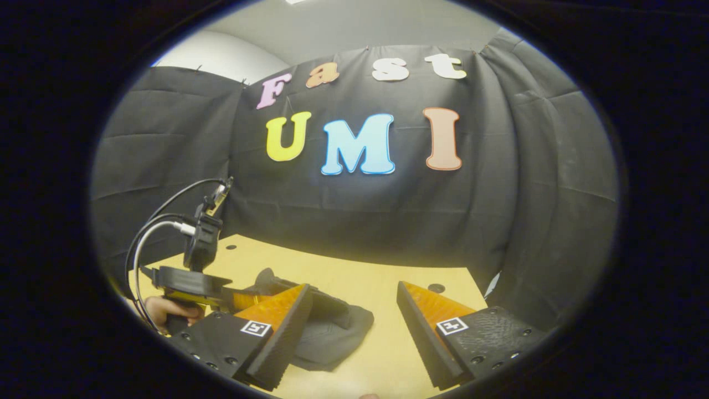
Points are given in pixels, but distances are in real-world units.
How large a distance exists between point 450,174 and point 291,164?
2.767ft

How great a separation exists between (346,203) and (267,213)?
581 millimetres

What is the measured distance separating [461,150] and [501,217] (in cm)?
40.3

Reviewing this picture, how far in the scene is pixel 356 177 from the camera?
84.0 cm

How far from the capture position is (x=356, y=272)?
2.142 ft

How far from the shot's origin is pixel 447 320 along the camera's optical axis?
75mm

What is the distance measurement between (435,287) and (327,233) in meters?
0.619

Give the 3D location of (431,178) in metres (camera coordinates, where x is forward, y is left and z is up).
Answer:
(0.755, -0.369, 0.196)

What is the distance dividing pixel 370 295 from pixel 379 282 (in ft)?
0.283

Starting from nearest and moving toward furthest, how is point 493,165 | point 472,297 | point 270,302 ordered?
point 270,302, point 472,297, point 493,165

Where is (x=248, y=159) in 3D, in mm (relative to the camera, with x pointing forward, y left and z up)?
(1125, 741, 475)

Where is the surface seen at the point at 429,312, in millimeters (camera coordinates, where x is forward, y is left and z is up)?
(92, -49, -68)

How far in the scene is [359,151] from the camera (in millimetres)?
811

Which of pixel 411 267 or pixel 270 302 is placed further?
pixel 411 267

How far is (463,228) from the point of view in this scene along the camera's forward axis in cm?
72.9

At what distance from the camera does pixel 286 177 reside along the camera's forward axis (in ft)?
3.318

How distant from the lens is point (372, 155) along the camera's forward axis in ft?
2.621

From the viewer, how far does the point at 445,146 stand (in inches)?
27.65

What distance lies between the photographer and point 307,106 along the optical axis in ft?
2.940

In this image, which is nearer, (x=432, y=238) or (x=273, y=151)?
(x=432, y=238)

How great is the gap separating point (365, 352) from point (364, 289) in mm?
273

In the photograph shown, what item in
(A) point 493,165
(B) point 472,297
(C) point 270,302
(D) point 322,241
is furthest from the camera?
(D) point 322,241
